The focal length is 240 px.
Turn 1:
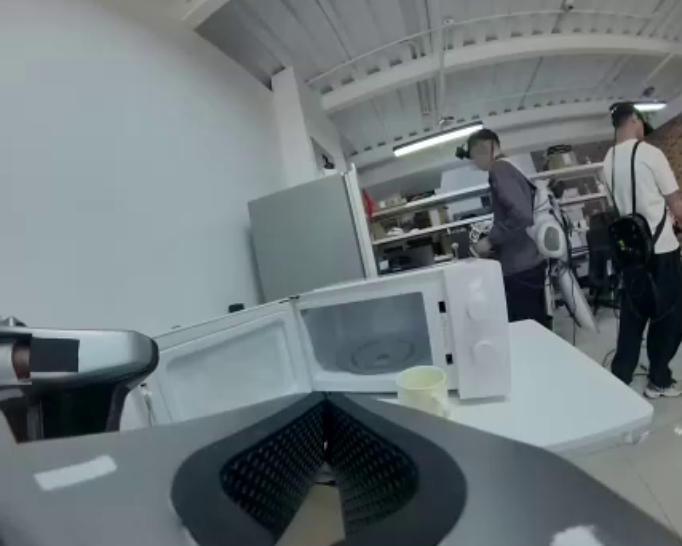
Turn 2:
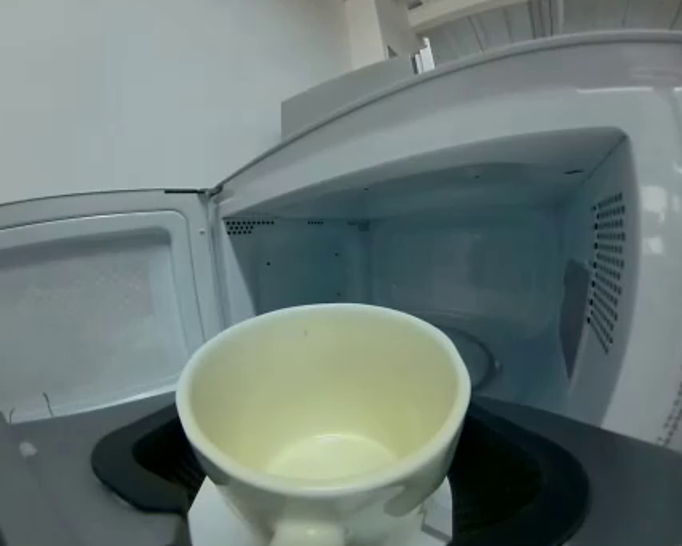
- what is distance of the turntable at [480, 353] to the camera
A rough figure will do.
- roughly 248 millimetres
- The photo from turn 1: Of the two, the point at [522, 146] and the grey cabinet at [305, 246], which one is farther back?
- the point at [522, 146]
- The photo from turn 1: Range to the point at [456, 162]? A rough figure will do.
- roughly 3129 millimetres
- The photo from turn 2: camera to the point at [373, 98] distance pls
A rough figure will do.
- roughly 92 millimetres
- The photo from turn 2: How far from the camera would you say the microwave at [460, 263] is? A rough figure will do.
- roughly 320 millimetres
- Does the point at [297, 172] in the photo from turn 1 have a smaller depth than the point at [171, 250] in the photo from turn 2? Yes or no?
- no
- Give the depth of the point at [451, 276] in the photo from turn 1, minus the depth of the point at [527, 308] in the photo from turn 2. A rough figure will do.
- 113 millimetres
